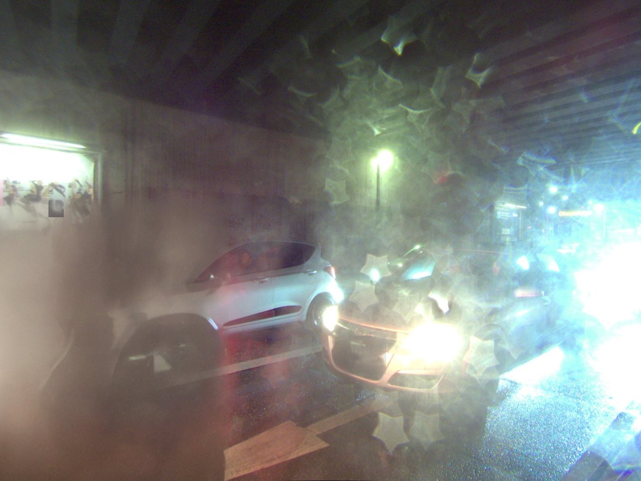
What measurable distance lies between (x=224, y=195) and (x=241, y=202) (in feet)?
2.07

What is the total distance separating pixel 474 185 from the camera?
21844mm

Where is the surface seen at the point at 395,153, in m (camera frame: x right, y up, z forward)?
(3.66, 4.05, 19.21)

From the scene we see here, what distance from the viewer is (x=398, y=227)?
57.6 ft

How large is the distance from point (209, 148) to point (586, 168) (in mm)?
20700

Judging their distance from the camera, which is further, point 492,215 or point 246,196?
point 492,215

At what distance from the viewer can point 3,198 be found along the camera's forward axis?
8.61 meters

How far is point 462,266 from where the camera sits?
5.31m

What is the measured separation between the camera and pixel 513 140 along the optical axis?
53.0ft

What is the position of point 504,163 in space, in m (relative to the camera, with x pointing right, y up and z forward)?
(10.04, 4.03, 21.36)

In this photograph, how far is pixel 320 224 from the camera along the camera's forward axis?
14.6 meters

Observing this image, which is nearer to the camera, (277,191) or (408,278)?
(408,278)

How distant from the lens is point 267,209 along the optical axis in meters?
13.1

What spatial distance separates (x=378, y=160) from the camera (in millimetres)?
16582

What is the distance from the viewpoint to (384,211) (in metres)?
16.9

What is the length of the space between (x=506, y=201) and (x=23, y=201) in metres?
22.5

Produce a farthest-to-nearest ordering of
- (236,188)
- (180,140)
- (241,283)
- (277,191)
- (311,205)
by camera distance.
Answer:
(311,205) > (277,191) > (236,188) > (180,140) > (241,283)

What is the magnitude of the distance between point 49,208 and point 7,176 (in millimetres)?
972

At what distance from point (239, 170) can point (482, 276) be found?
877 centimetres

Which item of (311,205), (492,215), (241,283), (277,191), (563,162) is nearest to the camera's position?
(241,283)

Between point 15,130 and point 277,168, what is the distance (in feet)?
22.6

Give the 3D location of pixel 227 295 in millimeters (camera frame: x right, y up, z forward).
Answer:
(-1224, -697, 5317)

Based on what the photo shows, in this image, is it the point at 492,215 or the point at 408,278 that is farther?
the point at 492,215
